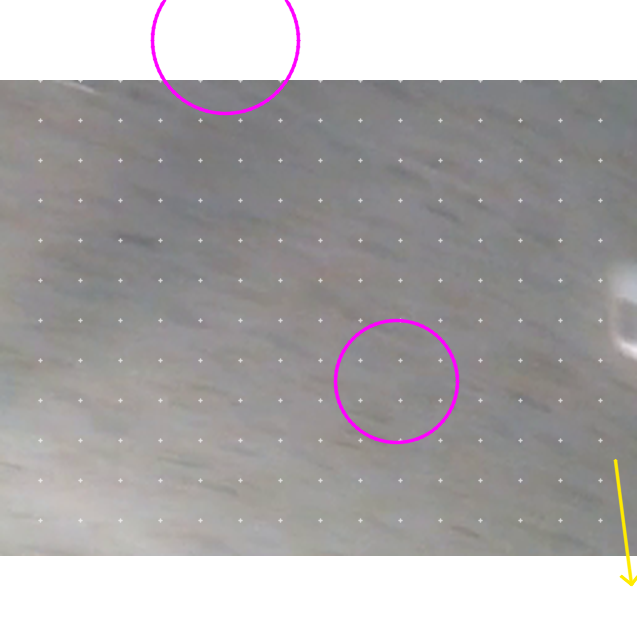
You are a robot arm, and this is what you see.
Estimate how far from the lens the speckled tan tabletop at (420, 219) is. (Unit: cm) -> About 22.7 cm
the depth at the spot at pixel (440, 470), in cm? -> About 22.7 cm
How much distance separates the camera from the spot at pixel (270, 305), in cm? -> About 23.8 cm
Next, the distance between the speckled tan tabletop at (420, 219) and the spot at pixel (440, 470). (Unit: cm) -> About 5.8 cm
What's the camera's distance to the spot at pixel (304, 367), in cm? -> About 23.6 cm
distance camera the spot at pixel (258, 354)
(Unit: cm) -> About 23.9 cm
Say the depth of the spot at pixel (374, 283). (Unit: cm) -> About 23.1 cm
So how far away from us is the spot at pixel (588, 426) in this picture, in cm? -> About 21.8 cm
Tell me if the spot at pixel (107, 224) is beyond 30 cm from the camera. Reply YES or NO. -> NO
